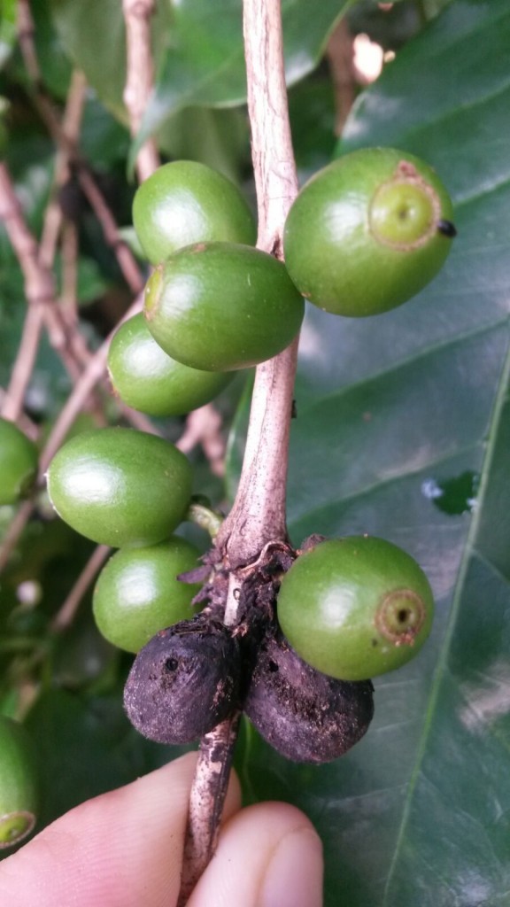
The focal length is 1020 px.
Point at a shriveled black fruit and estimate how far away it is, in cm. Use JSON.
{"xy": [305, 706], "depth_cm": 10.6}
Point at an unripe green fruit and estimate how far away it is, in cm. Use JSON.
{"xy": [367, 231], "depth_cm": 9.3}
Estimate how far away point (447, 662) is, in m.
0.131
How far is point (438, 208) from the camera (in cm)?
9.4
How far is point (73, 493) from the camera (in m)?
0.114
